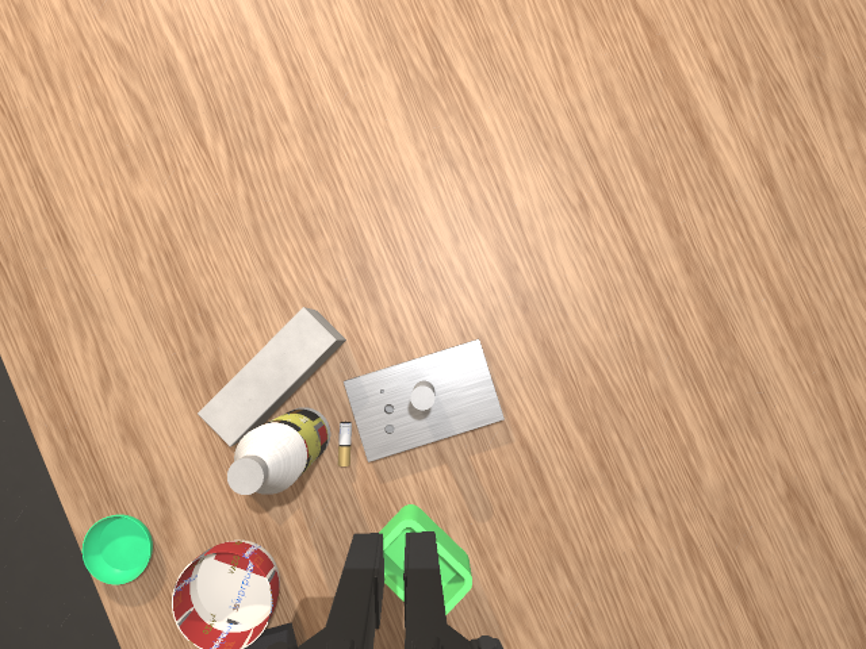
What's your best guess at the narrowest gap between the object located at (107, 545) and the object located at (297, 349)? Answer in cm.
15 cm
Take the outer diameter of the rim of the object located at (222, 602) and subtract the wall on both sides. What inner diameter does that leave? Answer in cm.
11 cm
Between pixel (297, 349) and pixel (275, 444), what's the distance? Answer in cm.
12 cm
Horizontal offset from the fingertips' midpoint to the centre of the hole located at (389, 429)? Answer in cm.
5 cm
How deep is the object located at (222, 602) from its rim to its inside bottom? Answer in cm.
4 cm
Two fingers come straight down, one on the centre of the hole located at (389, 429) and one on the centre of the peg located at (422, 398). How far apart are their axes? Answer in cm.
6 cm
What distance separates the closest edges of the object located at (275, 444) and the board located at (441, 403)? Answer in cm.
3 cm
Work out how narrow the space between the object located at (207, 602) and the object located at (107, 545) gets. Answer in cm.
5 cm
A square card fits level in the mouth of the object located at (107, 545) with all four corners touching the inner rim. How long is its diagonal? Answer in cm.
8 cm
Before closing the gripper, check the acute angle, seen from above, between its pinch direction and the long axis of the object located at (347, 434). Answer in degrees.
87 deg
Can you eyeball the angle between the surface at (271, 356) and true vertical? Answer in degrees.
90 deg
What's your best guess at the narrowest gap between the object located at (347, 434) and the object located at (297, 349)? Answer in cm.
6 cm
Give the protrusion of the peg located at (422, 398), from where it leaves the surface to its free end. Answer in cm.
7 cm
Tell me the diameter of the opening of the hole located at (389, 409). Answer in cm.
1 cm
